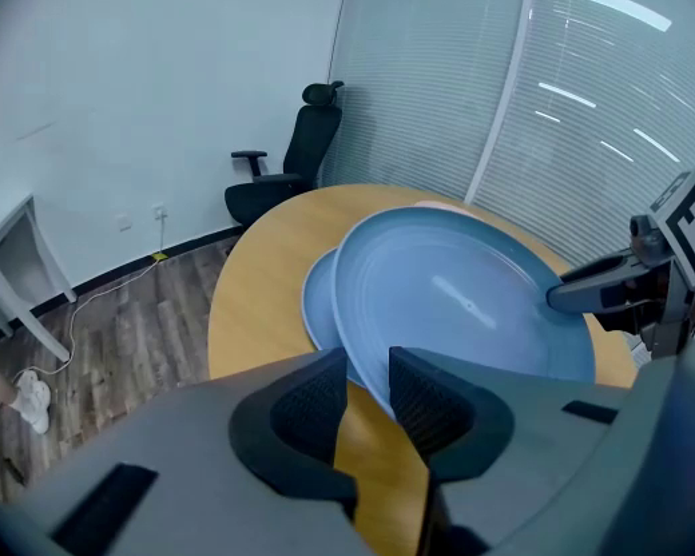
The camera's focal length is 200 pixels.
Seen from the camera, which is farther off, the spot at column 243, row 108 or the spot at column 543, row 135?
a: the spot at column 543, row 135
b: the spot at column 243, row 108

b

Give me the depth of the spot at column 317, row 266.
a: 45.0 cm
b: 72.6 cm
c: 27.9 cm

c

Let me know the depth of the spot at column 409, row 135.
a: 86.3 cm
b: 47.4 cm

a

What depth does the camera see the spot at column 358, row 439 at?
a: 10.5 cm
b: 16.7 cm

b

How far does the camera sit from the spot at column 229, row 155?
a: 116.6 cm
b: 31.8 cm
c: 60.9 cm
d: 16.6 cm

a

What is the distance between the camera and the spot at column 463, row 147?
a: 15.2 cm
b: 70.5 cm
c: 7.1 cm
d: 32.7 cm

b

